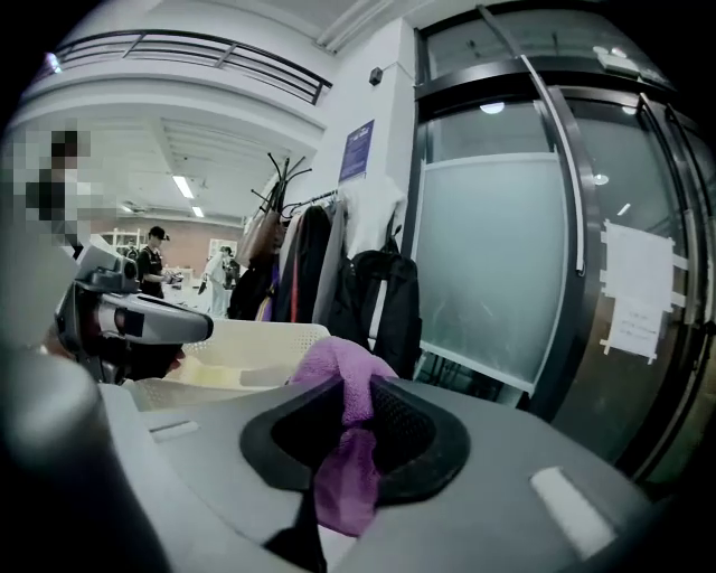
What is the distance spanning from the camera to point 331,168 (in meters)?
1.227

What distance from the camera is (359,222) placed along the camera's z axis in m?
0.727

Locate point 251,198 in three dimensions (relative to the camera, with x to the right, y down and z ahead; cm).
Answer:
(-255.3, -221.6, 337.8)

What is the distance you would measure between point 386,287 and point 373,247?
168 millimetres

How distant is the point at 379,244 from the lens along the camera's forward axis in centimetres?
66.8

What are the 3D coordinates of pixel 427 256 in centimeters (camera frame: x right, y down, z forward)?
(45.2, -22.0, 103.4)

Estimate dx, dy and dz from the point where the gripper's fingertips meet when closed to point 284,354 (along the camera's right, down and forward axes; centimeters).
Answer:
(-19.3, 12.0, 32.2)

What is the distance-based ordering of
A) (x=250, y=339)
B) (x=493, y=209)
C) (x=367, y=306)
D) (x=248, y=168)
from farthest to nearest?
(x=248, y=168)
(x=493, y=209)
(x=367, y=306)
(x=250, y=339)

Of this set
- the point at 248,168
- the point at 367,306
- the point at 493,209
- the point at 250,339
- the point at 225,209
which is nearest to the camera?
the point at 250,339

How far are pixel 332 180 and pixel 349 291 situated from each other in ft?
3.572

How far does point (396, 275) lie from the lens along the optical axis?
57.9 centimetres

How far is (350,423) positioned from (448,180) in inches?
50.46

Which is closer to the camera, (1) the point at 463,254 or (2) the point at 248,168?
(1) the point at 463,254

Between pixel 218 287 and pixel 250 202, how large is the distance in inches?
90.04

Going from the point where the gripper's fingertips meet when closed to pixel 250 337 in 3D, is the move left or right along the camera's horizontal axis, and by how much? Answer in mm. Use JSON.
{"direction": "left", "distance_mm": 274}

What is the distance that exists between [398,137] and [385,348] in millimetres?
1231

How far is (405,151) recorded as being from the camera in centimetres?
91.7

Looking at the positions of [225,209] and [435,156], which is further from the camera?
[225,209]

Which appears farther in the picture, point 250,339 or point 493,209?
point 493,209

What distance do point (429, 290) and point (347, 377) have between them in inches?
40.66

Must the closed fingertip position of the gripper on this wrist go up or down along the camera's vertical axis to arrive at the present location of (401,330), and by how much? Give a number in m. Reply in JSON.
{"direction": "down", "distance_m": 0.066}

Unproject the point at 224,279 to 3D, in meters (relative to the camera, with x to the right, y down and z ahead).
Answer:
(-2.930, -0.259, 3.161)

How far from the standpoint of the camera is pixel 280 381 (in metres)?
0.398

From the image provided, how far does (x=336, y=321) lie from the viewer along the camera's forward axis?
53.7cm

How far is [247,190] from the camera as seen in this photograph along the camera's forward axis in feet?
9.771

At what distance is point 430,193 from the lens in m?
1.002

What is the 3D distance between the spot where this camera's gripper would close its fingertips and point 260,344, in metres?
0.399
